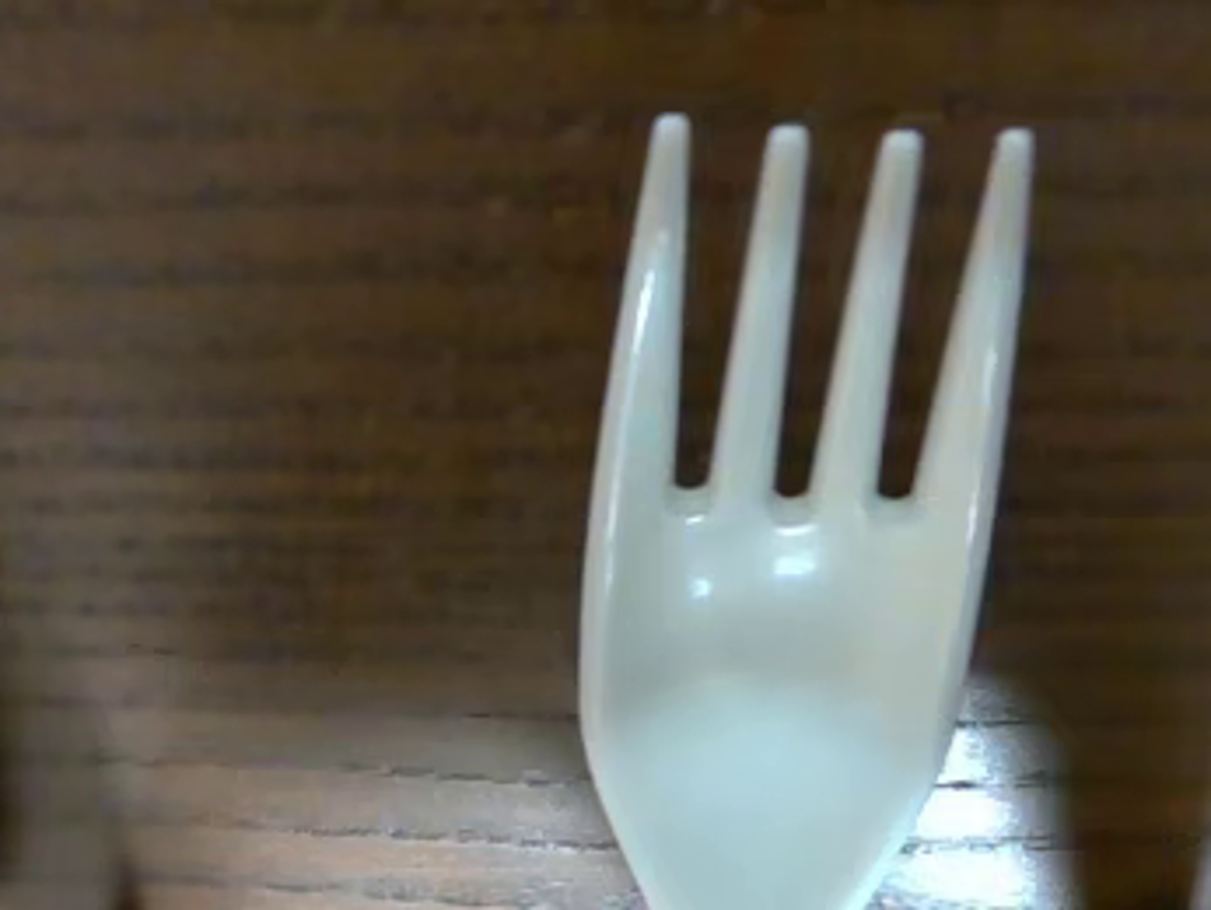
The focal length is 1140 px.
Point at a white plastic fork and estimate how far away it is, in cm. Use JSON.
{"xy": [778, 607], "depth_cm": 7.7}
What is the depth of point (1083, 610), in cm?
7.9
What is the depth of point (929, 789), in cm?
8.4
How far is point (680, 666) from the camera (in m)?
0.079
